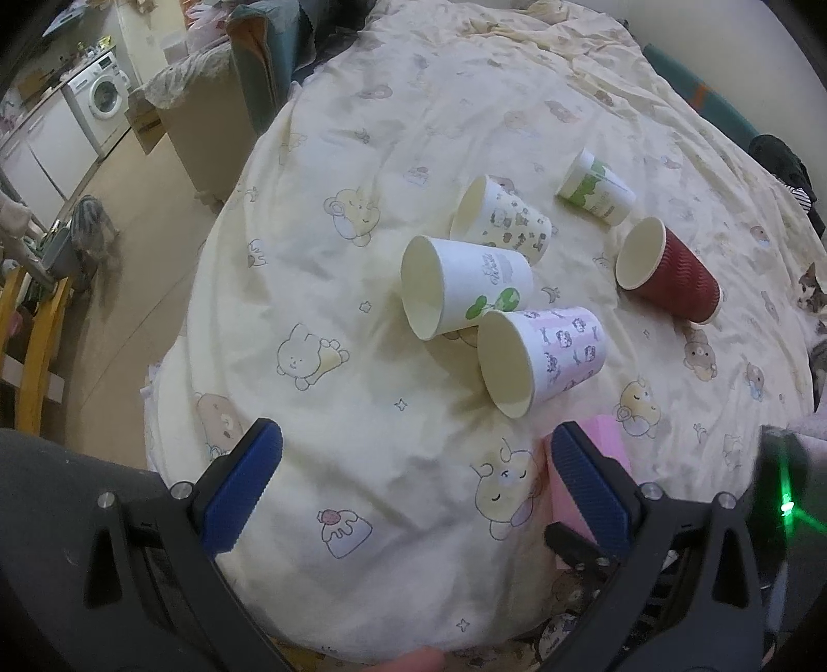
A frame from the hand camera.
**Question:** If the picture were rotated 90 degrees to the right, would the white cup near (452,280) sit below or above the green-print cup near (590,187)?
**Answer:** above

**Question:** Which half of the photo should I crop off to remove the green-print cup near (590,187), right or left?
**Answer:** right

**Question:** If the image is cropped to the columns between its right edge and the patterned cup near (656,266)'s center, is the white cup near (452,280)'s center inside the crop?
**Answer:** no

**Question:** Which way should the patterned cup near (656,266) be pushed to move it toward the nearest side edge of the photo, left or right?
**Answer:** right

